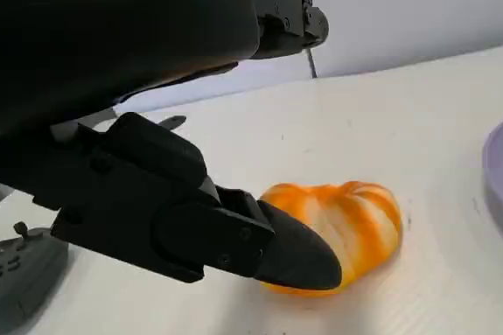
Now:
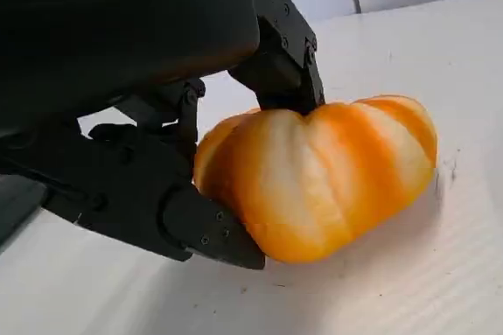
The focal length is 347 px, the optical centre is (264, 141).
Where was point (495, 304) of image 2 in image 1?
[444, 302]
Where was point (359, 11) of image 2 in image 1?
[315, 77]
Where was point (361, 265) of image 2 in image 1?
[361, 288]
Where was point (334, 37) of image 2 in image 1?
[298, 100]
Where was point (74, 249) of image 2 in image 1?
[120, 304]
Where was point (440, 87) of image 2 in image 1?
[390, 150]
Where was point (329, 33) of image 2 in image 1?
[293, 97]
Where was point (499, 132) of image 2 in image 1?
[433, 186]
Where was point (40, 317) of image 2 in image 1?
out of view
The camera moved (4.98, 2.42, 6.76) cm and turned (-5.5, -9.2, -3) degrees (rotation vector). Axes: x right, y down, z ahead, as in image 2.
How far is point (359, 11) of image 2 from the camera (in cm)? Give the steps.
Same point in image 1: (315, 77)
Lens distortion: small
With the camera's turn undone = (315, 77) rotated by (5.5, 9.2, 3) degrees = (380, 43)
Shift in y = 43 - 11 = 32 px
Pixels from centre = 43 - 141 = -98 px
Depth = (focal length * move down - pixels from centre * move ahead) / shift = (347 * 2.42 - (-98) * 6.76) / 32 = (839.74 - (-662.48)) / 32 = 1502.22 / 32 = 46.9 cm
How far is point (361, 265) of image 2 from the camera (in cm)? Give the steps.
Same point in image 1: (361, 288)
Lens distortion: small
With the camera's turn undone = (361, 288) rotated by (5.5, 9.2, 3) degrees = (412, 264)
Shift in x = 412 - 361 = 51 px
Pixels from centre = 412 - 264 = 148 px
Depth = (focal length * move right - pixels from centre * move ahead) / shift = (347 * 4.98 - 148 * 6.76) / 51 = (1728.06 - 1000.48) / 51 = 727.58 / 51 = 14.3 cm
